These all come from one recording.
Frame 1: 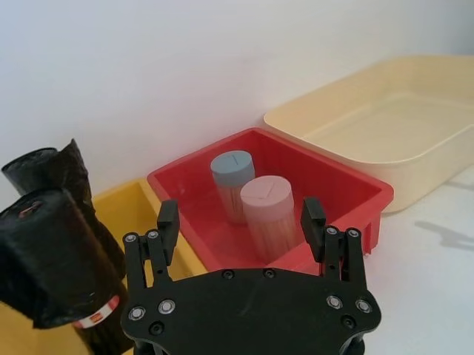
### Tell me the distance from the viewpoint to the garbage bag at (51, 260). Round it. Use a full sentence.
The distance from the camera to the garbage bag at (51, 260) is 17 cm.

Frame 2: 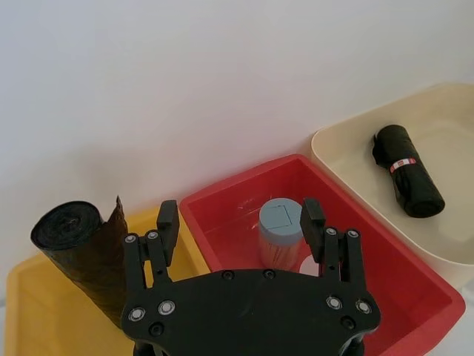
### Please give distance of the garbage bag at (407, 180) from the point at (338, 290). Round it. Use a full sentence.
A string stretched from the garbage bag at (407, 180) to the point at (338, 290) would measure 36 cm.

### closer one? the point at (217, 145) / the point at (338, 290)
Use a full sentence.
The point at (217, 145) and the point at (338, 290) differ in depth, and the closer of them is the point at (338, 290).

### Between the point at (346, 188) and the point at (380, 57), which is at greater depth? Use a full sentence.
From the camera's viewpoint, the farther of the point at (346, 188) and the point at (380, 57) is the point at (380, 57).

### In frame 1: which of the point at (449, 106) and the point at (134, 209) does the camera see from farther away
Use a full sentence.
In terms of distance to the camera, between the point at (449, 106) and the point at (134, 209) the larger belongs to the point at (449, 106).

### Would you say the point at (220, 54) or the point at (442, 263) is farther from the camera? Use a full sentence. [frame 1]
In terms of distance to the camera, between the point at (220, 54) and the point at (442, 263) the larger belongs to the point at (220, 54).

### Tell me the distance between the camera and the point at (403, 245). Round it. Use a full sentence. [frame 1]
The distance from the camera to the point at (403, 245) is 32 cm.

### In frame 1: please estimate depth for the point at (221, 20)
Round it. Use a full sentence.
Seen from the camera, the point at (221, 20) lies at a depth of 40 cm.

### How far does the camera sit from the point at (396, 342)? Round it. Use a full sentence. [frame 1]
The camera sees the point at (396, 342) at a depth of 25 cm.

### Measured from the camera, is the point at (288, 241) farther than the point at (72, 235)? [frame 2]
Yes.

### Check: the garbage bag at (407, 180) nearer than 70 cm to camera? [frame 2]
Yes.

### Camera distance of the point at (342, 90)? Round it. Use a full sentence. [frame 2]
Measured from the camera, the point at (342, 90) is 41 cm away.

